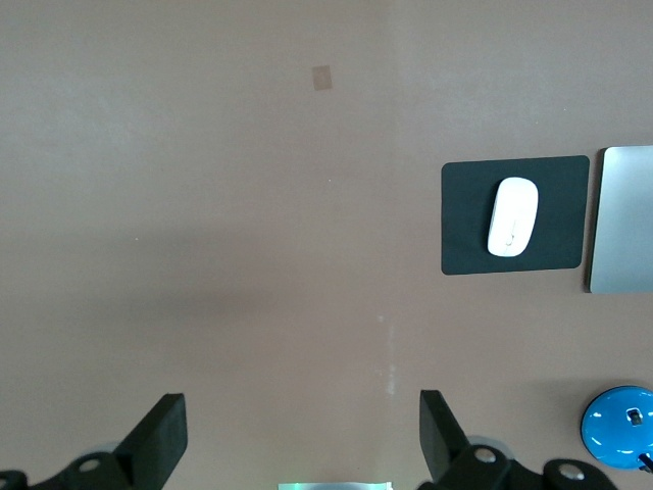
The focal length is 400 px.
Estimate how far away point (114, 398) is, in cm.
63.5
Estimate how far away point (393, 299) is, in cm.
59.4
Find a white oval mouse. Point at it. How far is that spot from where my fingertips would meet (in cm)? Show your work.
Where the fingertips would meet: pixel (304, 398), depth ≈ 16.4 cm
White oval mouse: pixel (512, 216), depth ≈ 54.2 cm
Ahead = object depth - fingertip depth = 54.2 - 16.4 = 37.8 cm
Right of the fingertips ≈ 26.2 cm
Down from the fingertips ≈ -10.7 cm
Total distance = √(ahead² + right² + down²) = √(37.8² + 26.2² + (-10.7)²) = 47.2 cm
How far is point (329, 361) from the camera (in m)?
0.619
